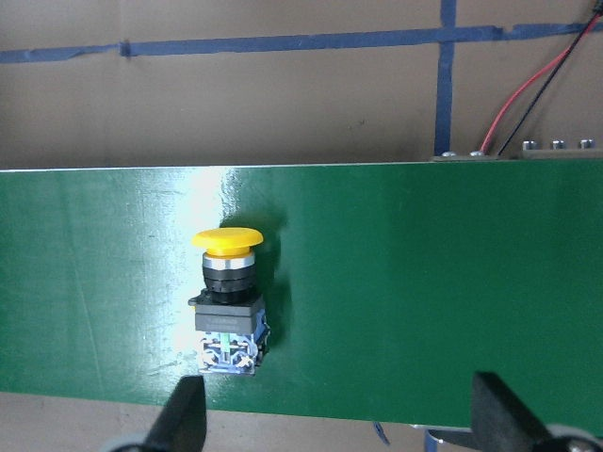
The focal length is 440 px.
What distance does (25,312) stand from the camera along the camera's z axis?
0.300 metres

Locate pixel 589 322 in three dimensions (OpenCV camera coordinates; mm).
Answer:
(152, 51, 232)

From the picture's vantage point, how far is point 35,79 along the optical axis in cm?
35.7

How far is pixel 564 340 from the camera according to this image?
9.24 inches

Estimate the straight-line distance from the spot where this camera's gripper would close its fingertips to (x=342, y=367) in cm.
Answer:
10.3

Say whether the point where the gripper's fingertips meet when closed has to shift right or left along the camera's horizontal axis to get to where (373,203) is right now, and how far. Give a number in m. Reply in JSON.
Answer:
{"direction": "right", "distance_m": 0.028}

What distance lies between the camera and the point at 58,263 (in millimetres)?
291

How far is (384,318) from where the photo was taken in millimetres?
252

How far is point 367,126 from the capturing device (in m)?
0.311

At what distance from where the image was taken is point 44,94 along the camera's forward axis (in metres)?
0.357

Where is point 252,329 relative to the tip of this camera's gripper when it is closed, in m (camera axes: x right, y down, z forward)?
(-0.040, -0.001, 0.080)

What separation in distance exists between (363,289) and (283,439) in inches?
6.71

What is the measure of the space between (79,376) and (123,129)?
0.186 metres

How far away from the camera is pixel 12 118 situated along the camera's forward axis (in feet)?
1.197

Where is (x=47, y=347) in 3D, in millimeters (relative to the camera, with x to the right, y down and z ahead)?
(-175, 83, 298)

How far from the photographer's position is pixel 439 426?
0.823 feet

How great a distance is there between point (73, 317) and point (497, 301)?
10.49 inches

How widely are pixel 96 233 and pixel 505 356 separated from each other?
258mm

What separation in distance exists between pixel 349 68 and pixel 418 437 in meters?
0.276

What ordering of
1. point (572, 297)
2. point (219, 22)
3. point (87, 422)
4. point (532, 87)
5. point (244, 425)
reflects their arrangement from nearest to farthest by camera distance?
point (572, 297), point (532, 87), point (219, 22), point (244, 425), point (87, 422)

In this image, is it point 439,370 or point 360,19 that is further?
point 360,19

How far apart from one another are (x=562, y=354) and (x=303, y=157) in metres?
0.203

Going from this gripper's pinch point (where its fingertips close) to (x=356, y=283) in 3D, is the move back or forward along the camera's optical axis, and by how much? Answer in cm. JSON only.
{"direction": "forward", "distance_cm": 9.4}

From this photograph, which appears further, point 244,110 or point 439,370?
point 244,110

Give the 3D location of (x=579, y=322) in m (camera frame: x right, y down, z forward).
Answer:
(0.147, 0.051, 0.233)

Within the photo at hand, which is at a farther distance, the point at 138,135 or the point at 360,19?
the point at 138,135

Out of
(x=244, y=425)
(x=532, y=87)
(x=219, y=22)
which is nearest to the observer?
(x=532, y=87)
